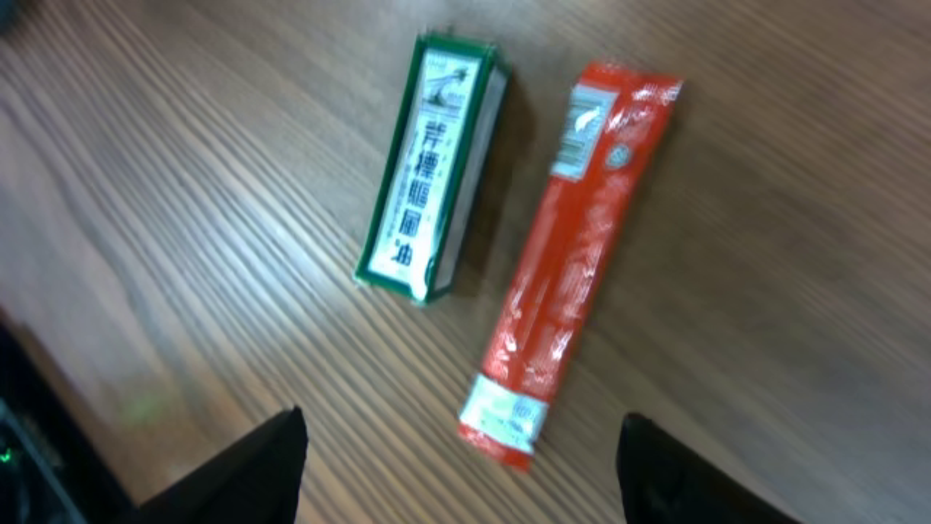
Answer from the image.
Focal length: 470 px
Q: Were the orange plastic-wrapped tissue pack exchanged with an item placed at the very middle of the picture, in which direction, right or left, would the orange plastic-wrapped tissue pack be carried?
A: left
Q: Splitting the photo down the middle, which half would be safe to throw away if the orange plastic-wrapped tissue pack is needed, left or right?
A: left
